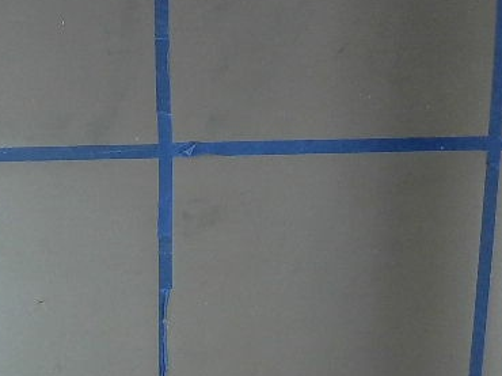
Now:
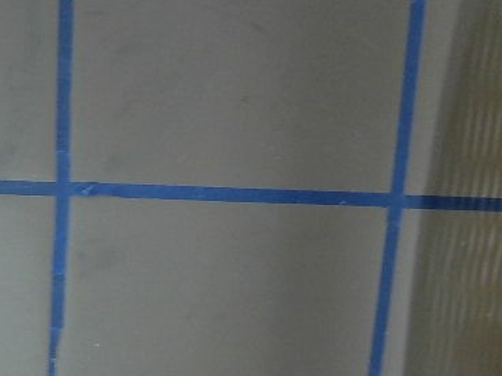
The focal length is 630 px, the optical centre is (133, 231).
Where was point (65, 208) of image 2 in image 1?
[169, 169]
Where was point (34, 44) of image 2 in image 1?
[133, 8]
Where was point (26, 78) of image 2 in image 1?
[126, 42]
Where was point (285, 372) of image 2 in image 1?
[391, 320]
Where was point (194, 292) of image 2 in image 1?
[298, 246]
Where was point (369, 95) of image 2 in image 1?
[464, 38]
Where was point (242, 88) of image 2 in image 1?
[339, 39]
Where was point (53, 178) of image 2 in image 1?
[156, 140]
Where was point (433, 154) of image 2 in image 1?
out of view
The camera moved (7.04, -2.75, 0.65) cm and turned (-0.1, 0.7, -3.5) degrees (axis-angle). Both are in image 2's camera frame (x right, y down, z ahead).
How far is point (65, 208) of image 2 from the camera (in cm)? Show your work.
Match in image 1: (169, 169)
Lens distortion: small
With the camera's turn undone = (169, 169) rotated by (0.1, -0.7, 3.5) degrees = (165, 170)
Shift in x = 165 - 65 = 100 px
Pixels from centre = 165 - 133 = 32 px
Depth = (focal length × move right - pixels from centre × move ahead) / shift = (630 × 7.04 - 32 × 0.65) / 100 = (4435.2 - 20.8) / 100 = 4414.4 / 100 = 44.1 cm
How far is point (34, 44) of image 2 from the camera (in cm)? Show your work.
Match in image 1: (133, 8)
Lens distortion: small
With the camera's turn undone = (133, 8) rotated by (0.1, -0.7, 3.5) degrees = (139, 7)
Shift in x = 139 - 34 = 105 px
Pixels from centre = 139 - 133 = 6 px
Depth = (focal length × move right - pixels from centre × move ahead) / shift = (630 × 7.04 - 6 × 0.65) / 105 = (4435.2 - 3.9) / 105 = 4431.3 / 105 = 42.2 cm
